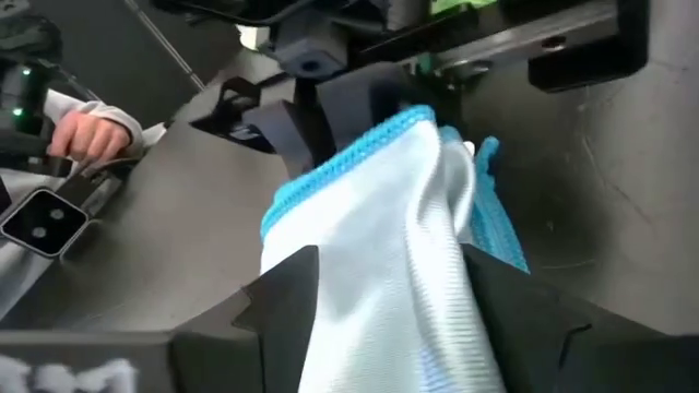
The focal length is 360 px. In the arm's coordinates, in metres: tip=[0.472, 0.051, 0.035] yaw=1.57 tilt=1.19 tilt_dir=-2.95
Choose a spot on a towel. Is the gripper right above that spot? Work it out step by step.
Towel: at (381, 262)
Where the gripper would land: (424, 314)
Gap right in the picture ~ 0.001 m
Gap up in the picture ~ -0.005 m (measured in the arm's xy plane; from this camera angle, the point appears above the landing spot)
Picture right, in the arm's axes = (cos(yaw), sin(yaw)) = (cos(1.57), sin(1.57)) = (0.001, 1.000)
Picture up, in the arm's axes = (-sin(yaw), cos(yaw)) = (-1.000, 0.001)
Move = gap right * picture right + gap up * picture up = 0.001 * (0.001, 1.000) + (-0.005) * (-1.000, 0.001) = (0.005, 0.001) m
New position = tip + move = (0.472, 0.051) + (0.005, 0.001) = (0.477, 0.052) m
Length of the move = sqrt(0.005**2 + 0.001**2) = 0.005 m
Lined up (within 0.02 m)? 0.005 < 0.02, so yes
